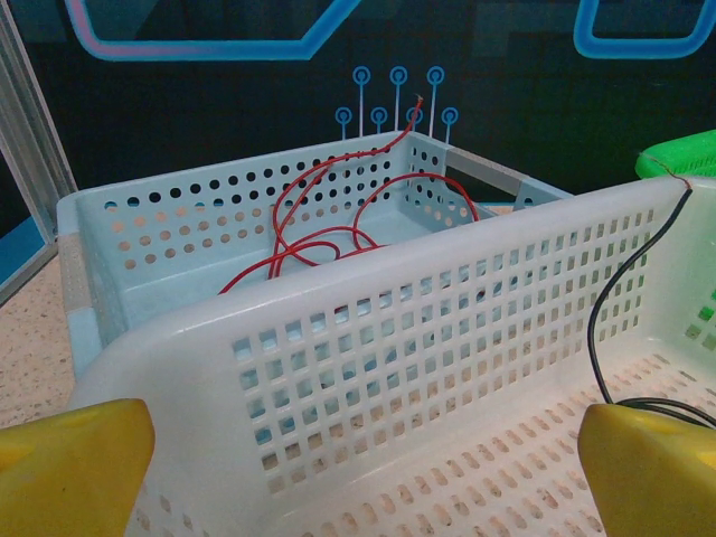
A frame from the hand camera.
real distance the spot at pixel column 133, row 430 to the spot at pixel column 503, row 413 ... 201 millimeters
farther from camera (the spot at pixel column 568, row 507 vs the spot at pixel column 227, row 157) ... the spot at pixel column 227, row 157
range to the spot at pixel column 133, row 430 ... 88 millimeters
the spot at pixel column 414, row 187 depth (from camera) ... 428 millimeters
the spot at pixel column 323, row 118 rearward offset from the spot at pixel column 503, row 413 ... 213 millimeters
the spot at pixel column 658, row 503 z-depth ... 70 millimeters
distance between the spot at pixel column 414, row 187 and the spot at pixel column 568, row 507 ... 302 millimeters
